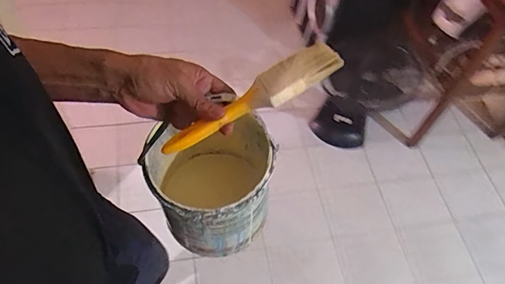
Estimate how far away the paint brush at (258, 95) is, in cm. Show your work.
Edges: (163, 154), (334, 51)
Physical size parallel to the image plane ≈ 21.2 cm
Apparent size = √((334 - 163)² + (154 - 51)²) = 200 px
Focal length ≈ 400 px
Distance from the camera = focal length · physical size / apparent size = 400 · 21.2 / 200 = 42.4 cm
